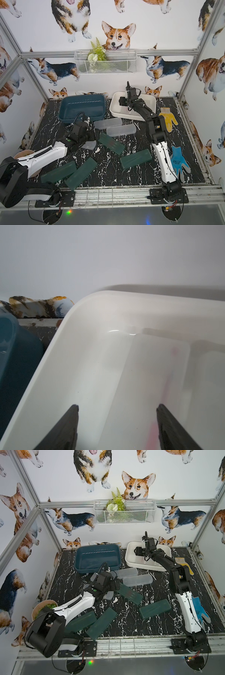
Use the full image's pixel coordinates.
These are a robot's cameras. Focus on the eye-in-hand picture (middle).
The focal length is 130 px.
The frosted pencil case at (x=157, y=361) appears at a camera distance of 6 inches.
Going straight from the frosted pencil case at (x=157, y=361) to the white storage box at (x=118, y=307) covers 3 inches.
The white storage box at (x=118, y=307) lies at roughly 6 inches from the camera.
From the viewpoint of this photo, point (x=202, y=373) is 6 inches away.
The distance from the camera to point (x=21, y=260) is 8 inches.
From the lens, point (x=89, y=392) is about 7 inches away.
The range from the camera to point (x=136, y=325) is 7 inches.
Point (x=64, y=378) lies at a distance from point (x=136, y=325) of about 5 inches.
